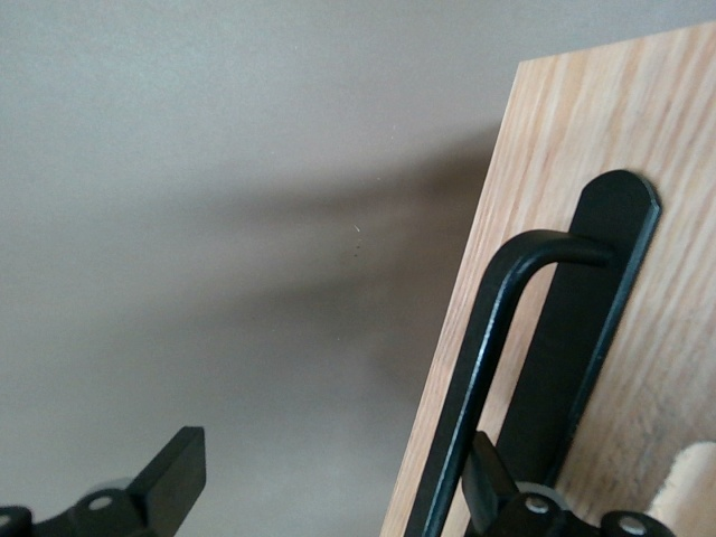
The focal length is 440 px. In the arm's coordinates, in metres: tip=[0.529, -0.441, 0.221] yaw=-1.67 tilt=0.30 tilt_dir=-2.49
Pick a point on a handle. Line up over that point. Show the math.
Handle: at (492, 324)
Spot straight below the gripper: (290, 242)
Offset right in the image ≈ 0.044 m
Offset up in the image ≈ 0.051 m (measured in the arm's xy plane; from this camera angle, the point appears below the landing spot)
Image right, in the arm's axes = (cos(yaw), sin(yaw)) = (cos(-1.67), sin(-1.67)) = (-0.099, -0.995)
Image up, in the arm's axes = (-sin(yaw), cos(yaw)) = (0.995, -0.099)
Move = offset right × image right + offset up × image up = 0.044 × (-0.099, -0.995) + 0.051 × (0.995, -0.099) = (0.046, -0.049) m
Target = tip + move = (0.529, -0.441) + (0.046, -0.049) = (0.575, -0.490) m
Distance to move = √(0.046² + (-0.049)²) = 0.067 m
Lined up before the move (within 0.02 m)? 0.067 ≥ 0.02, so no
